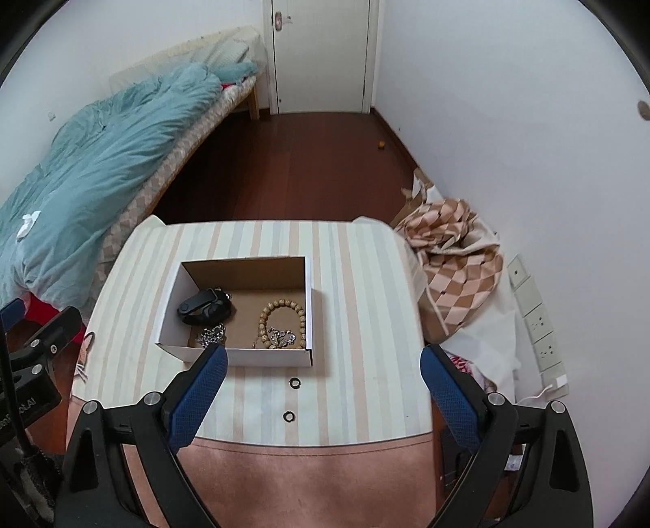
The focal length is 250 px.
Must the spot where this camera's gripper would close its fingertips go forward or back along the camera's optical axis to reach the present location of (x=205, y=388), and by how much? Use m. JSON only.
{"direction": "back", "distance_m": 0.047}

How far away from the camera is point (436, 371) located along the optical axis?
89 mm

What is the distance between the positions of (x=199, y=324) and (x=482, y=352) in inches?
25.58

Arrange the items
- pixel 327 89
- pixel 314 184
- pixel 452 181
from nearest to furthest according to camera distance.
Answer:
pixel 452 181 < pixel 314 184 < pixel 327 89

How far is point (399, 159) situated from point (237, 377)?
5.321 feet

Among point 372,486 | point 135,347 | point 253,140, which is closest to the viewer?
point 372,486

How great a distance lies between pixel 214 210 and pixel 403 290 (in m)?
1.104

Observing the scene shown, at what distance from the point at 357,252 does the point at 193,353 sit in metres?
0.290

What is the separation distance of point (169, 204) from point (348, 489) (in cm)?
149.6

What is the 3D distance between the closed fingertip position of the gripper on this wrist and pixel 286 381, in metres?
0.190

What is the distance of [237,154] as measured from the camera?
1506 millimetres

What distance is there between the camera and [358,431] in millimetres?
253

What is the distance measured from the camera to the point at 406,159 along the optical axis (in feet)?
4.739

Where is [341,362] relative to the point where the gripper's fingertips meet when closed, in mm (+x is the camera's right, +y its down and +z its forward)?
(21, 73, 175)

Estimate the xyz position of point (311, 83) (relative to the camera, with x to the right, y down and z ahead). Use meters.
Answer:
(-0.103, -1.739, 1.766)

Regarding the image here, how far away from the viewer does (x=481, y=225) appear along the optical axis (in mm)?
739

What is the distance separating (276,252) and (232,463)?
1.053 ft

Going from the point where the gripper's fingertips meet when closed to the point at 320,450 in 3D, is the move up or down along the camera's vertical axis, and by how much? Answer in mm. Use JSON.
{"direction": "down", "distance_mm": 165}

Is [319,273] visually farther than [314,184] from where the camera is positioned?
No

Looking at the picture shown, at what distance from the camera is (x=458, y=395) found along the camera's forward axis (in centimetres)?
7.1

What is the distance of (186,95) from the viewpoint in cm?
76.4

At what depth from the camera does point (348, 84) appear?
1.788 meters

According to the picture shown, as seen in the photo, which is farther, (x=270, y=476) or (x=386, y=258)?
(x=386, y=258)

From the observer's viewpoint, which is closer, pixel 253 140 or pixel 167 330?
pixel 167 330

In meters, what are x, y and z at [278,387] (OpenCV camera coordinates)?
(-0.055, 0.137, 0.284)

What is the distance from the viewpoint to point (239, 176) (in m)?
1.338

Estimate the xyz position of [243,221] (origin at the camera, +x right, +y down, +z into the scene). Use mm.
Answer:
(-149, -102, 447)
